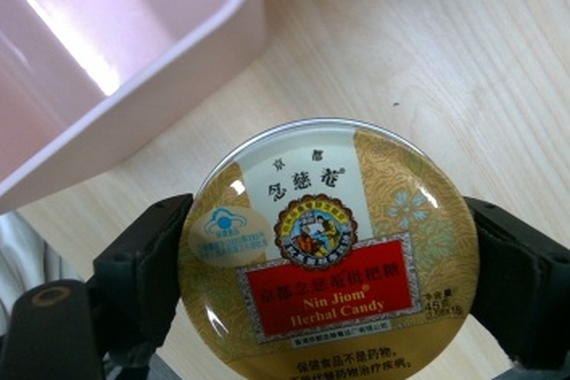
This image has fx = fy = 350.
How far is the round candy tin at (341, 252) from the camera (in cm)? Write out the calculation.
Actual size ~ 6.1 cm
Opposite edges: (181, 252), (477, 252)
Apparent size = 477 - 181 = 296 px
Distance = focal length * actual size / apparent size = 350 * 6.1 / 296 = 7.2 cm
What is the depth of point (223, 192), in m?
0.069
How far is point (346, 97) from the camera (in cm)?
22.1
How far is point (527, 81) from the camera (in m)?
0.219
